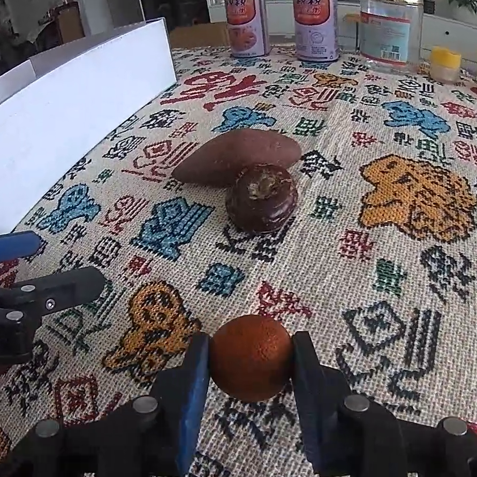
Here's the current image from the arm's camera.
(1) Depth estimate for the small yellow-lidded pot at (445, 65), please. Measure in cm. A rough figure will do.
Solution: 34 cm or so.
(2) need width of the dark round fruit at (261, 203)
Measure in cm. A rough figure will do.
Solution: About 4 cm.
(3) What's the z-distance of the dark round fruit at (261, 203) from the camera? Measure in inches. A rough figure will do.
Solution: About 7 in from the camera.
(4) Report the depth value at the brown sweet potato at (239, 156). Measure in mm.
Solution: Somewhere near 203 mm.
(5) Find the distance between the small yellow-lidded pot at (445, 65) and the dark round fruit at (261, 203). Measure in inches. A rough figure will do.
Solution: Close to 15 in.
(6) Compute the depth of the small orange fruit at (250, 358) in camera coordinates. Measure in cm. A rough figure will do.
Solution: The depth is 11 cm.
